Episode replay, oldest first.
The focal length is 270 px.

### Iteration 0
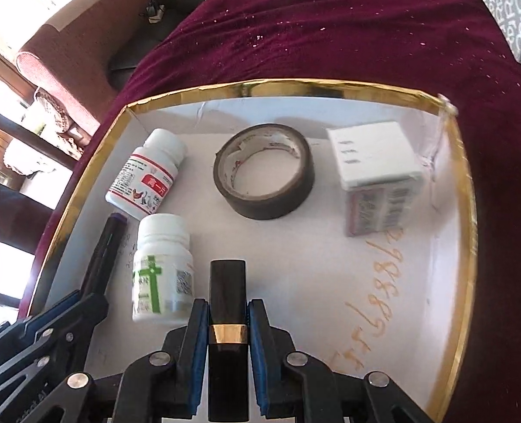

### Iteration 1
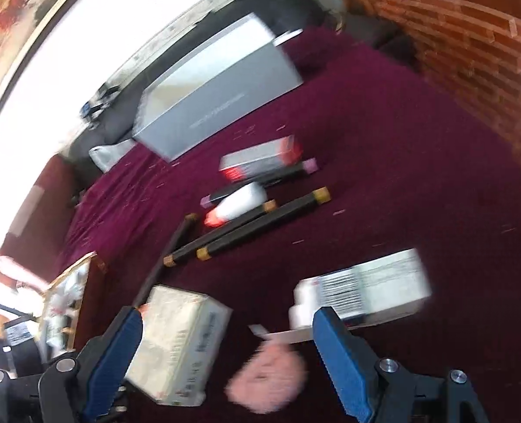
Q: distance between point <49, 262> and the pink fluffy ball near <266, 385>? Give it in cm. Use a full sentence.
Point <49, 262> and the pink fluffy ball near <266, 385> are 162.8 cm apart.
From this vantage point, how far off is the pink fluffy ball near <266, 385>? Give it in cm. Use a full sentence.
The pink fluffy ball near <266, 385> appears at a camera distance of 15.4 cm.
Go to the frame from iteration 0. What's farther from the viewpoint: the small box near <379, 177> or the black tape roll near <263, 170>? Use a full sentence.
Ranking the small box near <379, 177> and the black tape roll near <263, 170> by depth, the farther comes out as the black tape roll.
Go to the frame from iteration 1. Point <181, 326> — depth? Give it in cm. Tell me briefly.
Point <181, 326> is at a depth of 20.2 cm.
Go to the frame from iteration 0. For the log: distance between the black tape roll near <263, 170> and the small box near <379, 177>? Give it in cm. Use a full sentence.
Measured in 3D, the distance from the black tape roll near <263, 170> to the small box near <379, 177> is 8.3 cm.
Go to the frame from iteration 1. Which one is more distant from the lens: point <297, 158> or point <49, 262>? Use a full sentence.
Between point <297, 158> and point <49, 262>, the one lying at greater depth is point <49, 262>.
